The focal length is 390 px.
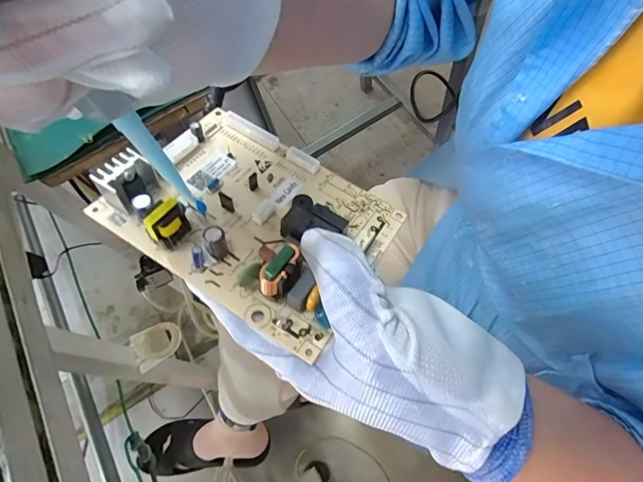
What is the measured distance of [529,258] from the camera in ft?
0.694

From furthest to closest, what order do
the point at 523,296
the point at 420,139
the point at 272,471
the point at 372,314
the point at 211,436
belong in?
the point at 420,139, the point at 272,471, the point at 211,436, the point at 523,296, the point at 372,314

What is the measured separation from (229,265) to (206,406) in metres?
0.899

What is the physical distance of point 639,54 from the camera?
0.158 m

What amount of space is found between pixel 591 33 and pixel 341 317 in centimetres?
17.5

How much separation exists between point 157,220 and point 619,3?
22.8 centimetres

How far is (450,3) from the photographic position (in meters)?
0.239

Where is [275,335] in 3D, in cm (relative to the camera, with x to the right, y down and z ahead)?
(-2.1, 4.3, 18.5)

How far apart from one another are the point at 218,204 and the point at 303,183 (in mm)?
49

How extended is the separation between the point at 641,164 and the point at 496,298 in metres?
0.134

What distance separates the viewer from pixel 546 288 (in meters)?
0.205

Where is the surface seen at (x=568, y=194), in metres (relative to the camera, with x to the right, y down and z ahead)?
(0.118, -0.022, 0.177)

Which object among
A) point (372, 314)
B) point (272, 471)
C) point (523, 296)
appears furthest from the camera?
point (272, 471)

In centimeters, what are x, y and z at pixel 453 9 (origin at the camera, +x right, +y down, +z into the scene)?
(8.6, -15.1, 24.4)

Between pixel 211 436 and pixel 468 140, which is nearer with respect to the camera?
pixel 468 140

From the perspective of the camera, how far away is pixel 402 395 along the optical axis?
155 mm

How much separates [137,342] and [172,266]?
12.76 inches

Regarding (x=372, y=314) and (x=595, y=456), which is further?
(x=595, y=456)

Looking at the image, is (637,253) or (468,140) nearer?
(637,253)

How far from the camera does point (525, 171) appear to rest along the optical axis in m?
0.198

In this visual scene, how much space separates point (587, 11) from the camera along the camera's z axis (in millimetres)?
168

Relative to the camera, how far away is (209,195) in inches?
8.65

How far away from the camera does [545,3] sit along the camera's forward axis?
0.586ft
